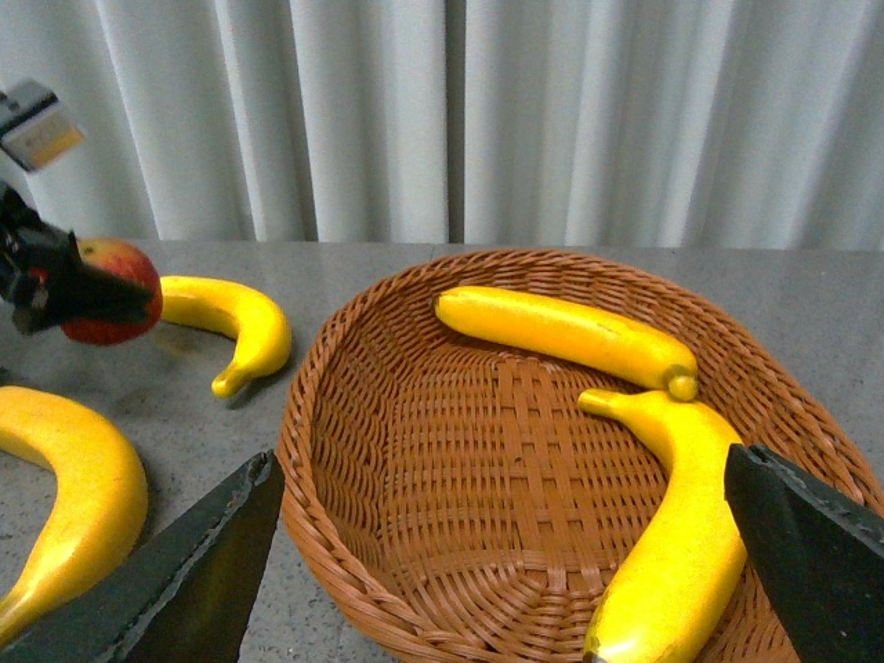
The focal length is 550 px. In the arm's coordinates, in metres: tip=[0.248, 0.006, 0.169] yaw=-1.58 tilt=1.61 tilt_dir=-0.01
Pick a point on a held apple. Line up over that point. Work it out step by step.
Held apple: at (122, 261)
Going straight down, the gripper lands: below the image
Offset right in the image ≈ -0.221 m
Offset up in the image ≈ 0.263 m
Image right, in the arm's axes = (cos(yaw), sin(yaw)) = (cos(-1.58), sin(-1.58)) = (-0.009, -1.000)
Image up, in the arm's axes = (-sin(yaw), cos(yaw)) = (1.000, -0.009)
Move = offset right * image right + offset up * image up = -0.221 * (-0.009, -1.000) + 0.263 * (1.000, -0.009) = (0.265, 0.219) m
Target = tip + move = (0.248, 0.006) + (0.265, 0.219) = (0.513, 0.225) m
Length of the move = sqrt(0.265^2 + 0.219^2) = 0.344 m
Lined up before the move (within 0.02 m)? 0.344 >= 0.02, so no
